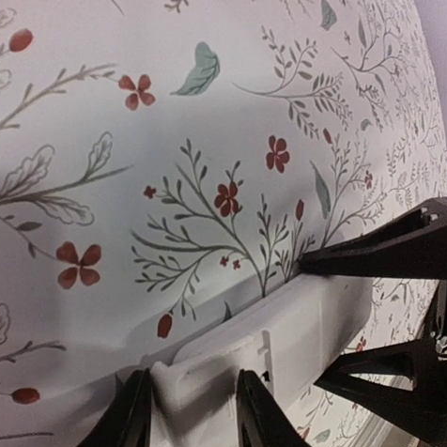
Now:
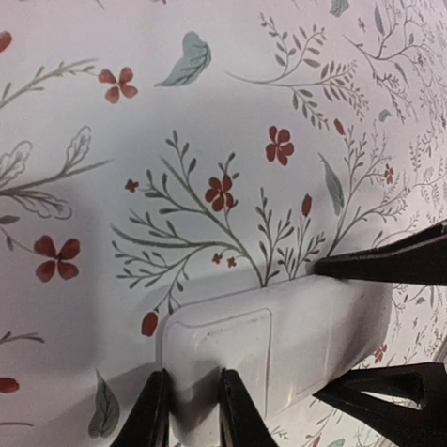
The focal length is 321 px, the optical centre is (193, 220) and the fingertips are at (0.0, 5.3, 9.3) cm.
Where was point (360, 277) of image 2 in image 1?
[344, 273]
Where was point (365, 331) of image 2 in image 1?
[351, 322]
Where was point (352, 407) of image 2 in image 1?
[348, 392]
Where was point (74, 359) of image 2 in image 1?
[95, 365]
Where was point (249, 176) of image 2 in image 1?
[252, 182]
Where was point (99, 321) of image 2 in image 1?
[118, 326]
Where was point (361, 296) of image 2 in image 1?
[345, 287]
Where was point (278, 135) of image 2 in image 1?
[276, 144]
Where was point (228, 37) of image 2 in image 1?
[234, 48]
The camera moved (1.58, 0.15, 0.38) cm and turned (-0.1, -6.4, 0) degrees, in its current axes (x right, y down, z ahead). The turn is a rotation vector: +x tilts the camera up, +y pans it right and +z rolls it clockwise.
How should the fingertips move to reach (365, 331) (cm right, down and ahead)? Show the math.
Match in image 1: (351, 322)
Lens distortion: too large to triangulate
Depth: about 13.7 cm
Right of the camera: about 8.6 cm
Down from the camera: about 5.5 cm
Offset = (right, down, depth) - fingertips = (8.6, 5.5, 13.7) - (0.0, 5.3, 9.3) = (8.6, 0.2, 4.4) cm
Between the fingers? no
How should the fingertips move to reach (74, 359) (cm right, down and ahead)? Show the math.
Match in image 1: (95, 365)
Lens distortion: noticeable, but triangulation still works here
Without the rotation = (95, 365) rotated by (0.1, 6.4, 0) degrees = (133, 360)
Parallax in x = 133 - 74 = 59 px
Pixels from centre = 133 - 193 = -60 px
Depth = (focal length * move right - pixels from centre * move ahead) / parallax = (321 * 1.58 - (-60) * 0.38) / 59 = (507.18 - (-22.8)) / 59 = 529.98 / 59 = 9.0 cm
Right of the camera: about -3.7 cm
Down from the camera: about 4.4 cm
Offset = (right, down, depth) - fingertips = (-3.7, 4.4, 9.0) - (0.0, 5.3, 9.3) = (-3.7, -0.9, -0.3) cm
Between the fingers? maybe
